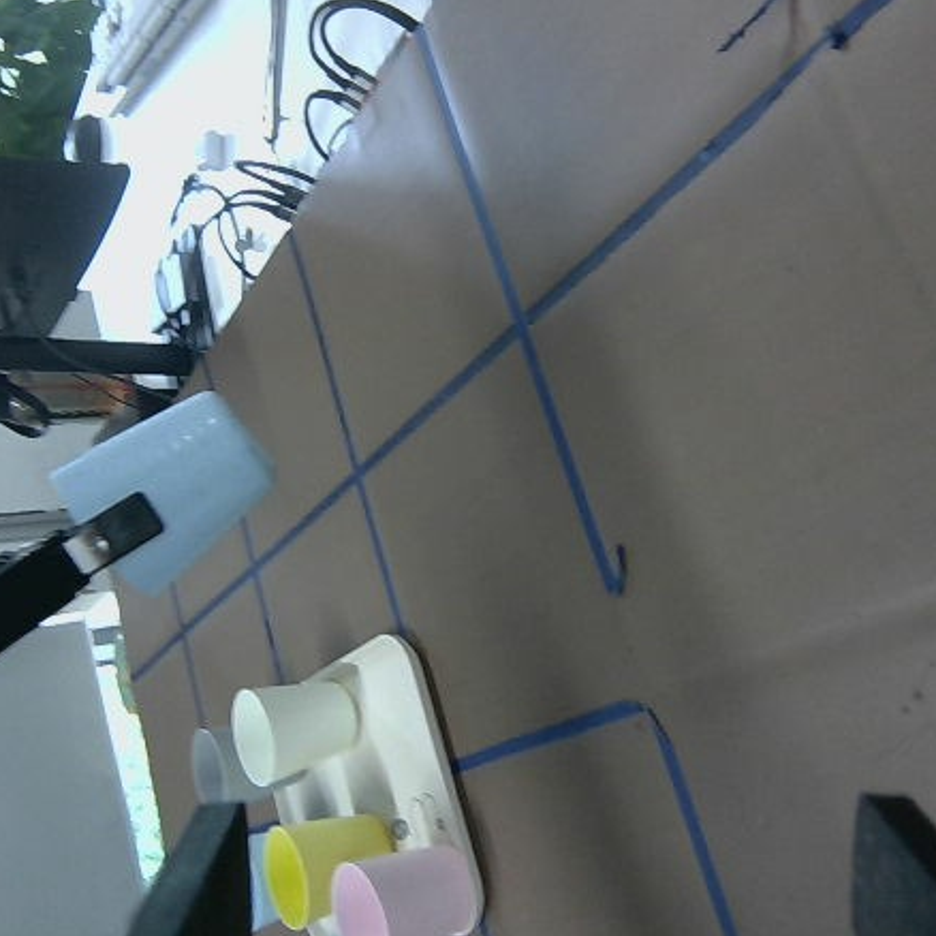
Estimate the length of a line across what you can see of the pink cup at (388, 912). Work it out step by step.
True size ≈ 10.3 cm
Opposite edges: (338, 924), (476, 893)
Size in pixels = √((476 − 338)² + (924 − 893)²) = 141 px
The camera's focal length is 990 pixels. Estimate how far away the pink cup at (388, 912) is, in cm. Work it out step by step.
Depth = focal length × true size / size in pixels = 990 × 10.3 / 141 = 72.3 cm
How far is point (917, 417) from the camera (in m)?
0.421
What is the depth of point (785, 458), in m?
0.476
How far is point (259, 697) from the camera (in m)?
0.793
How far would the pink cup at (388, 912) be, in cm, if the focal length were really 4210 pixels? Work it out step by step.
Depth = focal length × true size / size in pixels = 4210 × 10.3 / 141 = 307.5 cm
